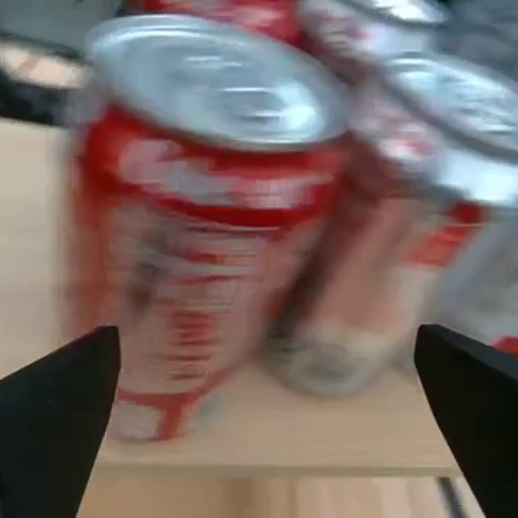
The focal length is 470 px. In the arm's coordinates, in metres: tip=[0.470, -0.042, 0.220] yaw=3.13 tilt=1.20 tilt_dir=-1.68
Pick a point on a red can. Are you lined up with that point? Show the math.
Red can: at (190, 216)
Where the gripper would land, going straight down: (195, 486)
Offset right in the picture ≈ -0.025 m
Offset up in the picture ≈ 0.015 m
Picture right, in the arm's axes = (cos(yaw), sin(yaw)) = (cos(3.13), sin(3.13)) = (-1.000, 0.012)
Picture up, in the arm's axes = (-sin(yaw), cos(yaw)) = (-0.012, -1.000)
Move = offset right × picture right + offset up × picture up = -0.025 × (-1.000, 0.012) + 0.015 × (-0.012, -1.000) = (0.025, -0.015) m
Goal = tip + move = (0.470, -0.042) + (0.025, -0.015) = (0.495, -0.057) m
Distance to move = √(0.025² + (-0.015)²) = 0.029 m
Lined up (within 0.02 m)? 0.029 ≥ 0.02, so no
